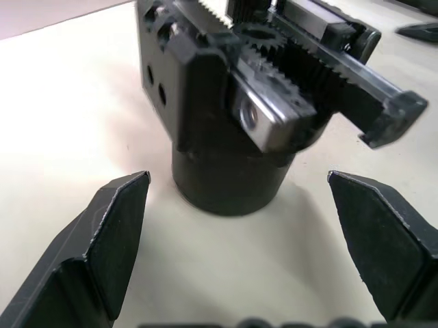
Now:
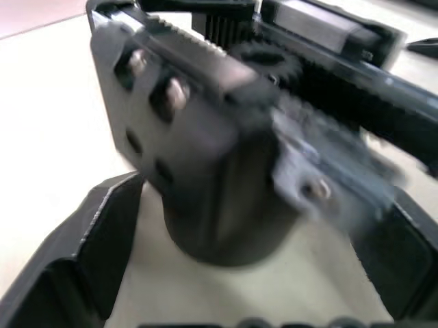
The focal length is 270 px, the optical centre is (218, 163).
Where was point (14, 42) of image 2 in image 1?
[89, 20]
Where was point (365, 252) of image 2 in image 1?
on the gripper
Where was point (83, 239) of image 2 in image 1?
on the gripper
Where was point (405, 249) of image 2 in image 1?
on the gripper
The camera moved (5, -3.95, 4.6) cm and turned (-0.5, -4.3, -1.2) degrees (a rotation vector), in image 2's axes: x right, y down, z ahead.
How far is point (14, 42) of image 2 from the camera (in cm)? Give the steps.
In image 1: (89, 20)
Lens distortion: small
Without the rotation = (89, 20) rotated by (0.5, 4.3, 1.2) degrees = (115, 19)
Disparity in x = 115 - 14 = 101 px
Pixels from centre = 115 - 218 = -103 px
Depth = (focal length · move right - pixels from centre · move ahead) / disparity = (270 · 5 - (-103) · 4.6) / 101 = (1350 - (-473.8)) / 101 = 1823.8 / 101 = 18.1 cm
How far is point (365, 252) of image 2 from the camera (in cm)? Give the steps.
In image 1: it moves with the camera, so can't triangulate
Depth ≈ 7.7 cm
